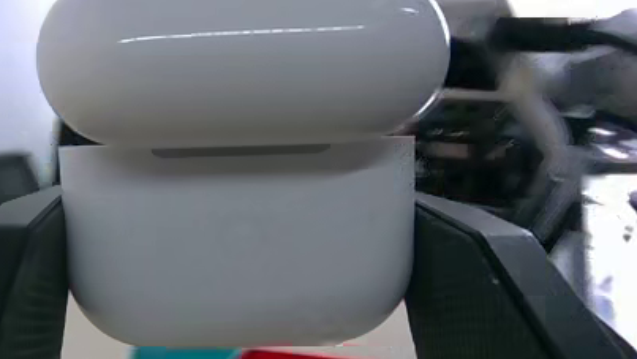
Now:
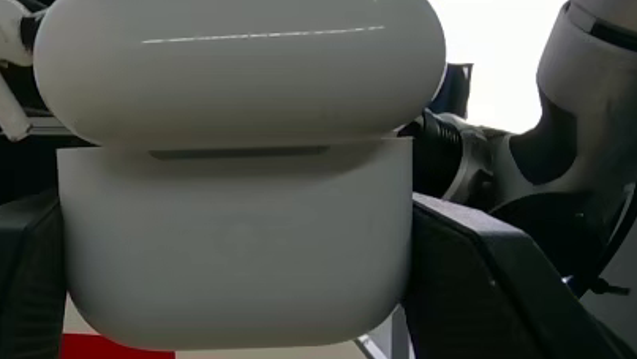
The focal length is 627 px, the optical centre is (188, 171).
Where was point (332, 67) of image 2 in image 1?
moved
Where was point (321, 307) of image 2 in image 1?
on the gripper
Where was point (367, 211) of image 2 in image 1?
moved
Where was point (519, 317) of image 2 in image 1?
on the gripper
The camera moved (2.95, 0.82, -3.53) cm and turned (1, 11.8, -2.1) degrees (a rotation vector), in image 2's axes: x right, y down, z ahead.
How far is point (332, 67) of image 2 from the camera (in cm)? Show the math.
Match in image 1: it moved, so can't triangulate
Depth by eye ≈ 7.4 cm
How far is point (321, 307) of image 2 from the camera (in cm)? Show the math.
Match in image 1: it moves with the camera, so can't triangulate
Depth by eye ≈ 8.4 cm
